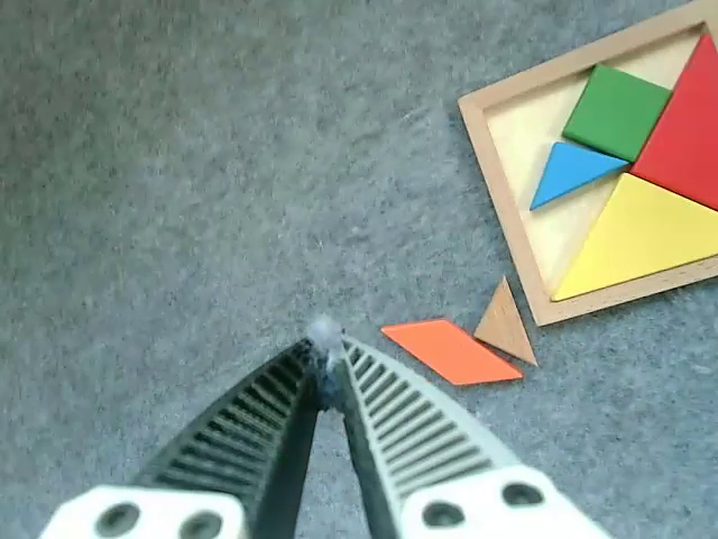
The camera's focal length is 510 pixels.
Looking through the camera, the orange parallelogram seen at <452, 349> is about twenty-six centimetres away.
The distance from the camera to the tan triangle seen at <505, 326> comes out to twenty-five centimetres.
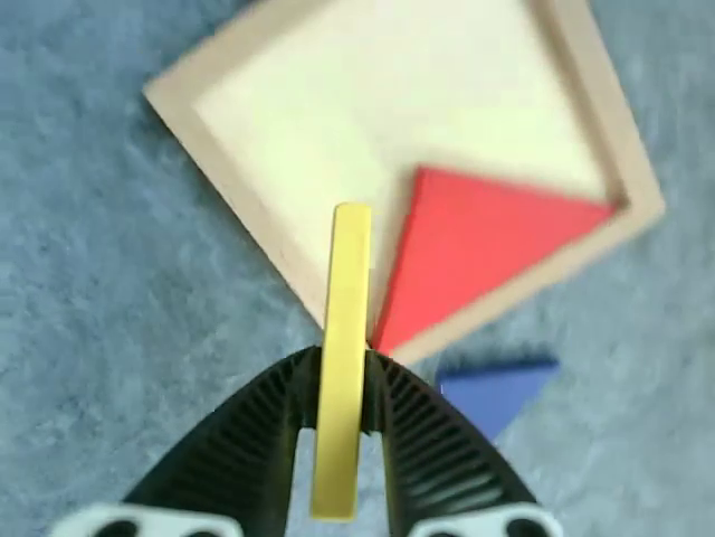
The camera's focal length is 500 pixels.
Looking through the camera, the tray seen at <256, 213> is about sixteen centimetres away.
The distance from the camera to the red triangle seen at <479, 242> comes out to seventeen centimetres.
